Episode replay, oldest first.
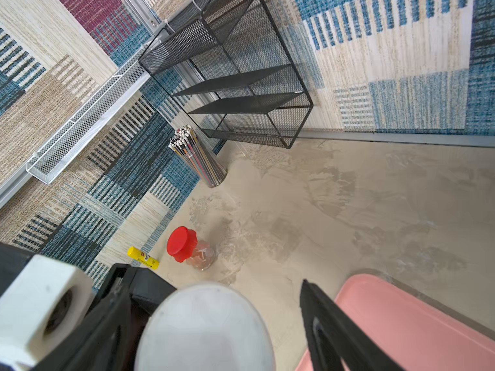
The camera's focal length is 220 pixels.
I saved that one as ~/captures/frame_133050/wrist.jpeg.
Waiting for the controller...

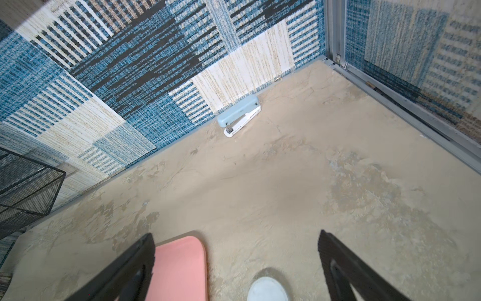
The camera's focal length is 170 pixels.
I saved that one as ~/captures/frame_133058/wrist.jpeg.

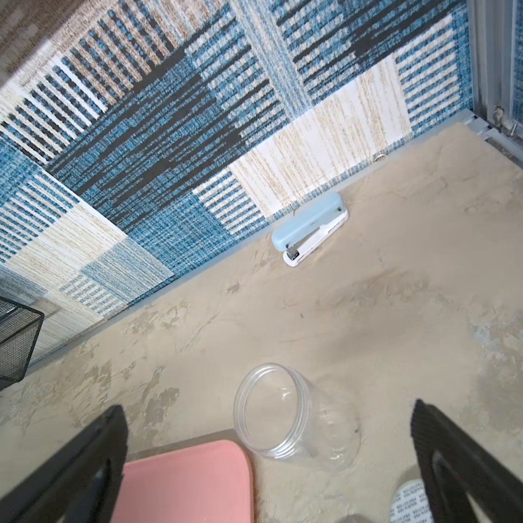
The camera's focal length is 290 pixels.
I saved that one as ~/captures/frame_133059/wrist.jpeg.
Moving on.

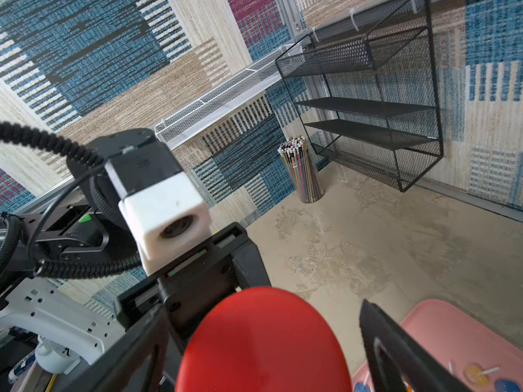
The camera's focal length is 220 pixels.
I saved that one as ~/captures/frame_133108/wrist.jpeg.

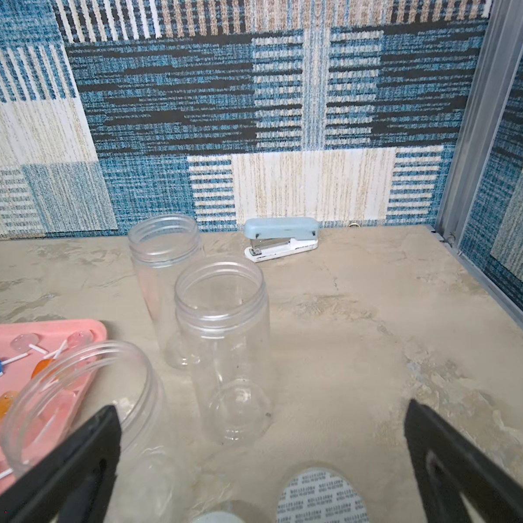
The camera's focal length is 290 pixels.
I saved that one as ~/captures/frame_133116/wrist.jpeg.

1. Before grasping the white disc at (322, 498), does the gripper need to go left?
No
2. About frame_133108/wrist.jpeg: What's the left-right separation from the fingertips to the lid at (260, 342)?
0.2 cm to the left
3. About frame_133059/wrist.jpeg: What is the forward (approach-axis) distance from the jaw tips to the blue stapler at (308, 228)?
29.9 cm
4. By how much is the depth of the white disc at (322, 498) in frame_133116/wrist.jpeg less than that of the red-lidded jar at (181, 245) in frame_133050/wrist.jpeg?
29.7 cm
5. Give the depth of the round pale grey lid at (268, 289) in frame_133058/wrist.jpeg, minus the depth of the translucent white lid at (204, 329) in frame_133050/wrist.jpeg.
12.9 cm
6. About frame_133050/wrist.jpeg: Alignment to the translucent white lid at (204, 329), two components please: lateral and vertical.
0.5 cm to the left; 0.1 cm down
